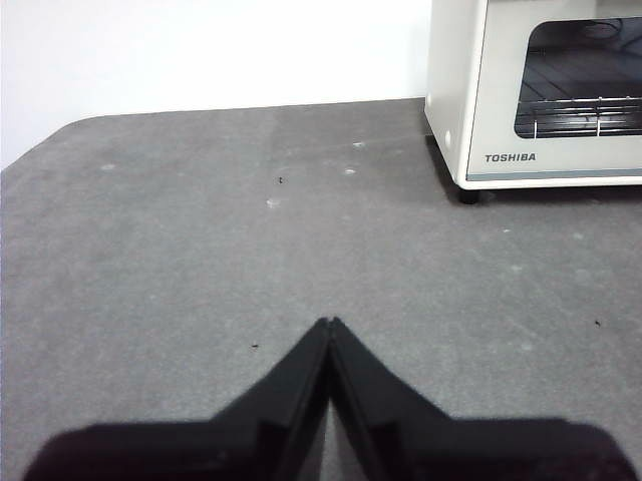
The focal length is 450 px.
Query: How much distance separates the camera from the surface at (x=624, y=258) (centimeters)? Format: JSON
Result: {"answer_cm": 34.6}
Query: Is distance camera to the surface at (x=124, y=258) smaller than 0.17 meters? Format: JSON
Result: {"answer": false}
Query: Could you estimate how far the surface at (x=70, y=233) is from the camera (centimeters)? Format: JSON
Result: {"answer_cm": 41.9}
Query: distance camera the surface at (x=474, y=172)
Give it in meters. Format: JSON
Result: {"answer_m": 0.393}
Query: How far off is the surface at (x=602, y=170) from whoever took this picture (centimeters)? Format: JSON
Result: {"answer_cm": 38.6}
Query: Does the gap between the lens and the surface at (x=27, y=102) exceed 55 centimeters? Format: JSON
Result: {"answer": true}
